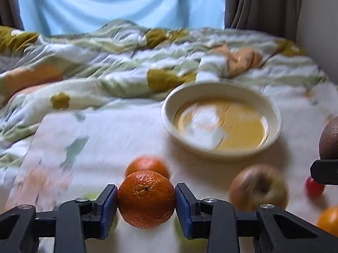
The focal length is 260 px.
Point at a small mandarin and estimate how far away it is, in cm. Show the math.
Position in the image: (147, 199)
Edge pixels: (146, 170), (146, 228)
Size in the image = 228 - 170 = 58 px
Real size ~ 3.2 cm
Depth = focal length * real size / size in the image = 260 * 3.2 / 58 = 14.3 cm
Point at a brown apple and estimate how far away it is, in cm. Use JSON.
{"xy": [259, 191], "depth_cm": 25.5}
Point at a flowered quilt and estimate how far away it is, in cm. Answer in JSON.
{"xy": [7, 104], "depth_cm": 84.6}
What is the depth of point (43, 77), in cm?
90.4
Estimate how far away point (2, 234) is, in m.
0.080
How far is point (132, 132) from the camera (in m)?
0.426
